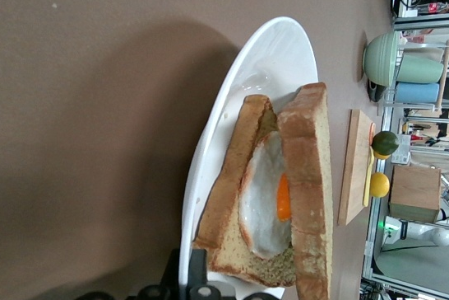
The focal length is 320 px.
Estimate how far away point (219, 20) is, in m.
0.195
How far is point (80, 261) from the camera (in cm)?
12.6
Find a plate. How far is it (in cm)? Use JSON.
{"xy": [275, 63], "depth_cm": 20.7}
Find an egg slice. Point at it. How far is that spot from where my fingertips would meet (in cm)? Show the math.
Where the fingertips would meet: at (187, 267), depth ≈ 16.4 cm
Egg slice: at (264, 194), depth ≈ 19.0 cm
Forward = object depth − fingertip depth = 19.0 − 16.4 = 2.6 cm
Right of the fingertips ≈ 4.4 cm
Down from the fingertips ≈ -3.4 cm
Straight-line distance = √(forward² + right² + down²) = √(2.6² + 4.4² + (-3.4)²) = 6.1 cm
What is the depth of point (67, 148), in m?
0.117
